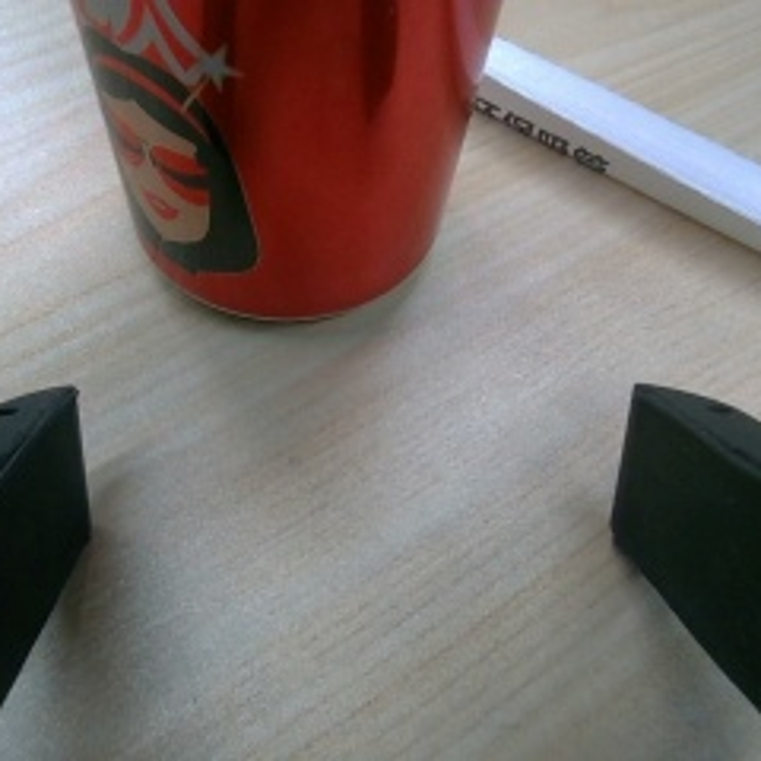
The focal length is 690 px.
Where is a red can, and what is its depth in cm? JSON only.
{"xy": [283, 106], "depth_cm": 7.8}
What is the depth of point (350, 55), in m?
0.073
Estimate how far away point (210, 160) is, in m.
0.087
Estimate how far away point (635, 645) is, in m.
0.094
